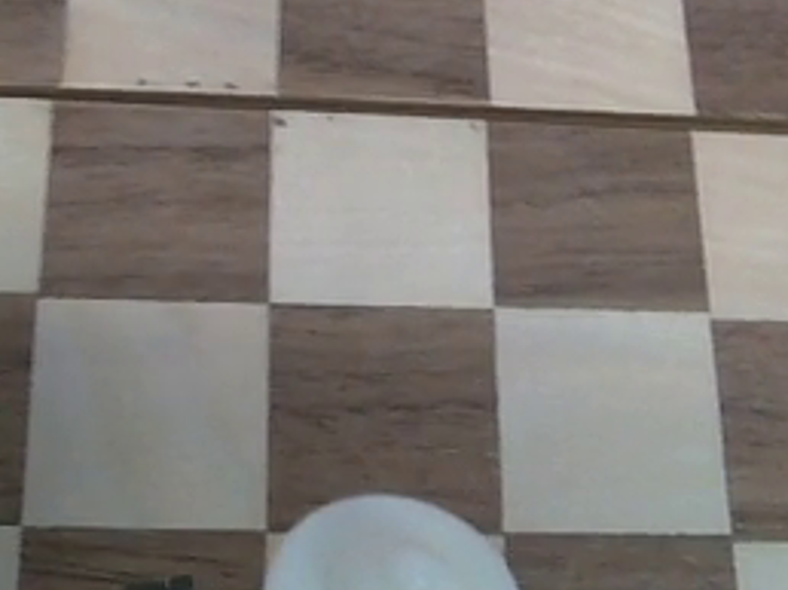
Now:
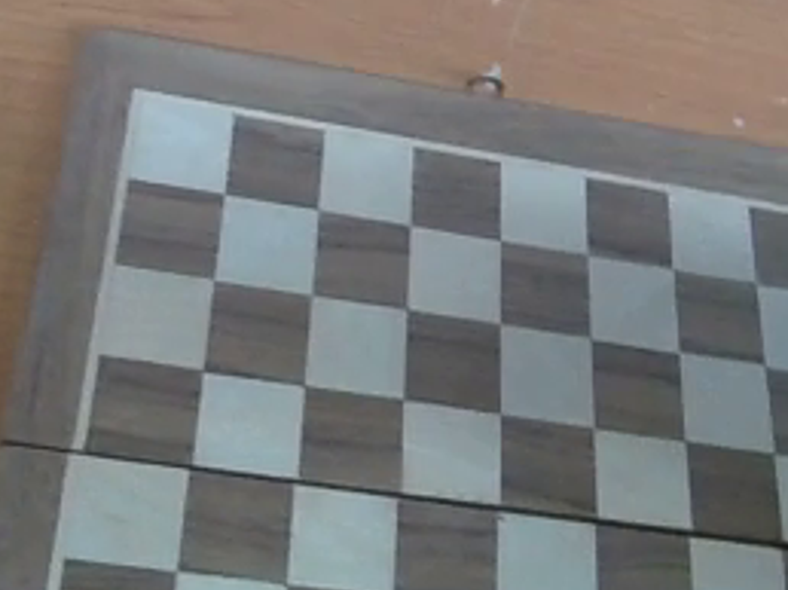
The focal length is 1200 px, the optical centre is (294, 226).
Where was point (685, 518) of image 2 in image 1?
[681, 93]
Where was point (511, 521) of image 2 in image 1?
[302, 126]
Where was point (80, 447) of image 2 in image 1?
out of view
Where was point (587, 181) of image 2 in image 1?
out of view
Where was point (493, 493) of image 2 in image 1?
[262, 76]
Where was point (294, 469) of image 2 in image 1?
out of view
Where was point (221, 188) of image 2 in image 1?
out of view
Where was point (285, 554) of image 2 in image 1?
out of view
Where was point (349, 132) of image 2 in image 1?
out of view
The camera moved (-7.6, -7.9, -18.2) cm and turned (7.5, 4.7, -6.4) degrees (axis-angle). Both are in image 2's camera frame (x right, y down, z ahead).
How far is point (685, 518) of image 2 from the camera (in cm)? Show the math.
Same point in image 1: (681, 93)
Lens distortion: small
Without the rotation = (681, 93) rotated by (-7.5, -4.7, 6.4) degrees = (577, 289)
Disparity in y = 289 - 518 = -229 px
Pixels from centre = 289 - 226 = 63 px
Depth = (focal length * move down - pixels from centre * move ahead) / disparity = (1200 * (-7.9) - 63 * (-18.2)) / (-229) = (-9480 - (-1146.6)) / (-229) = -8333.4 / (-229) = 36.4 cm
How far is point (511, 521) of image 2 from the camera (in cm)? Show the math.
Same point in image 1: (302, 126)
Lens distortion: small
Without the rotation = (302, 126) rotated by (-7.5, -4.7, 6.4) degrees = (206, 279)
Disparity in x = 206 - 511 = -305 px
Pixels from centre = 206 - 294 = -88 px
Depth = (focal length * move right - pixels from centre * move ahead) / disparity = (1200 * (-7.6) - (-88) * (-18.2)) / (-305) = (-9120 - 1601.6) / (-305) = -10721.6 / (-305) = 35.2 cm
